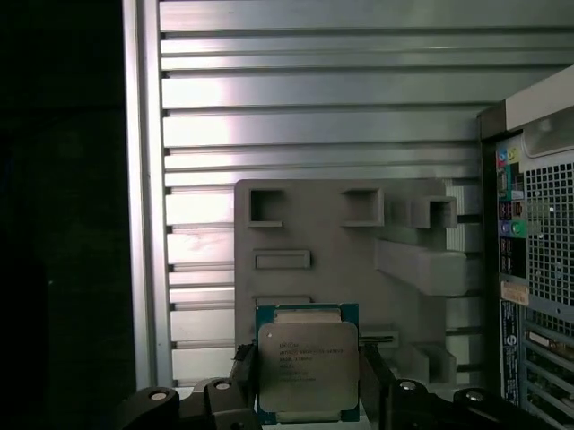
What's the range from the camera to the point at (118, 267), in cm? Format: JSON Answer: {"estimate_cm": 115.4}
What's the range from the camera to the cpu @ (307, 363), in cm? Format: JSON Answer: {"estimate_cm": 15.0}
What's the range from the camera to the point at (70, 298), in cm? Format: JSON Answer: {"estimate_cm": 115.4}
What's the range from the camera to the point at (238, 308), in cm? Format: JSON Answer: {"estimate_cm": 35.5}
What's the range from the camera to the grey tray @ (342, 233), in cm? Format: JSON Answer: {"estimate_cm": 36.0}
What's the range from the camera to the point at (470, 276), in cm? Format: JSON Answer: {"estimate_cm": 37.3}
